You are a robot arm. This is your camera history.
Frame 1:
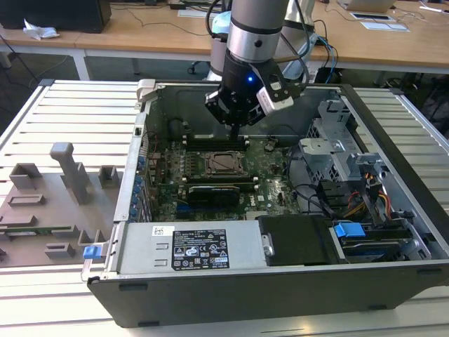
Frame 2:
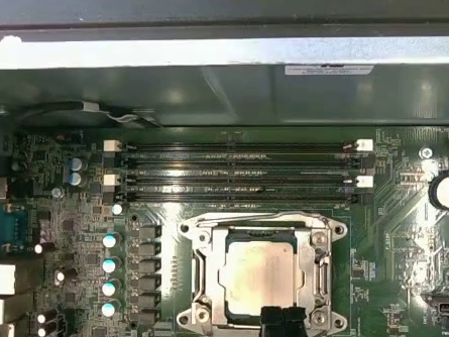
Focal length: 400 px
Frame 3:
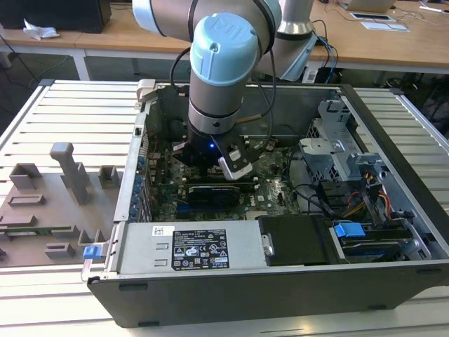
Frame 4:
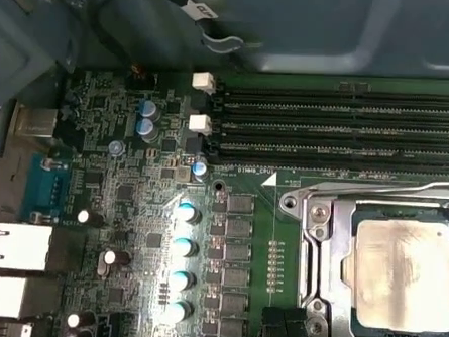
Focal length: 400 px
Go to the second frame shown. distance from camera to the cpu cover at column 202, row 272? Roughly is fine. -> 0.24 metres
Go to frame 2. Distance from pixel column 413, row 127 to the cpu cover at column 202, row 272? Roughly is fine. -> 0.15 metres
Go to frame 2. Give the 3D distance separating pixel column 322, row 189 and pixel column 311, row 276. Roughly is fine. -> 0.05 metres
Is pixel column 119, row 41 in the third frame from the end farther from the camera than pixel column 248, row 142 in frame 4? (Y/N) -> N
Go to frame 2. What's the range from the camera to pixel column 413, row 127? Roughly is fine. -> 0.23 metres
